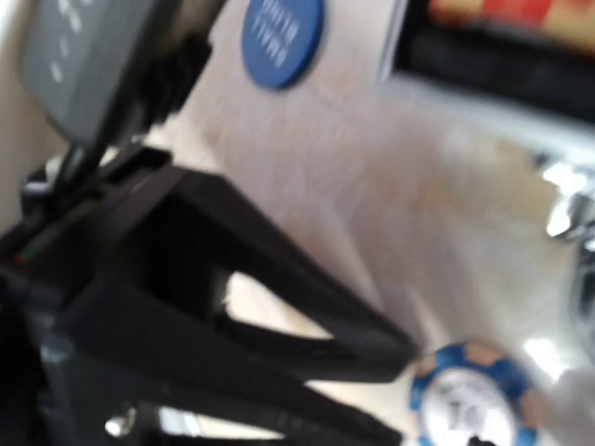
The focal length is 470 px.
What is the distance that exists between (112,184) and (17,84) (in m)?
0.051

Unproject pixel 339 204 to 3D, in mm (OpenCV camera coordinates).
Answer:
(15, -6, 155)

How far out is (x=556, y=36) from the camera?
0.204ft

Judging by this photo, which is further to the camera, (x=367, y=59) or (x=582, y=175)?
(x=367, y=59)

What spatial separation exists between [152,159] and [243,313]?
0.275 feet

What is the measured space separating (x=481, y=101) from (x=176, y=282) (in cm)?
10.1

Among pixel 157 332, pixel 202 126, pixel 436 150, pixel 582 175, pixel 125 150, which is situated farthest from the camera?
pixel 202 126

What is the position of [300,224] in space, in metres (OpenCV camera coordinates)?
(0.003, 0.000, 0.171)

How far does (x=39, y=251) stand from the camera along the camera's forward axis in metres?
0.096

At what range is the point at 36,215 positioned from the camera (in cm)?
11.2

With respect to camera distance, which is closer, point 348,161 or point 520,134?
point 520,134

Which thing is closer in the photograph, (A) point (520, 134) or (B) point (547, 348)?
(A) point (520, 134)

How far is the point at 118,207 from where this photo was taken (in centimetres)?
11.7

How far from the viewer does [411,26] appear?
0.091 meters

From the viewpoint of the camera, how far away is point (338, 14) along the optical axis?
15.1 centimetres

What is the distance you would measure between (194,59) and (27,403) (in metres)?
0.086

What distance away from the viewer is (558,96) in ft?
0.207

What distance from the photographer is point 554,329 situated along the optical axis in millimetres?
101

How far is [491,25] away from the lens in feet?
0.235

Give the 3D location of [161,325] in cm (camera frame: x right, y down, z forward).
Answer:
(-2.6, 2.0, 9.1)

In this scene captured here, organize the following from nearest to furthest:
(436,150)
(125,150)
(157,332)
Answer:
(157,332), (436,150), (125,150)

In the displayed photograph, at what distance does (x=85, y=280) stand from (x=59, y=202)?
0.113 ft

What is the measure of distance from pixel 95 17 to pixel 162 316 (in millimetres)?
57
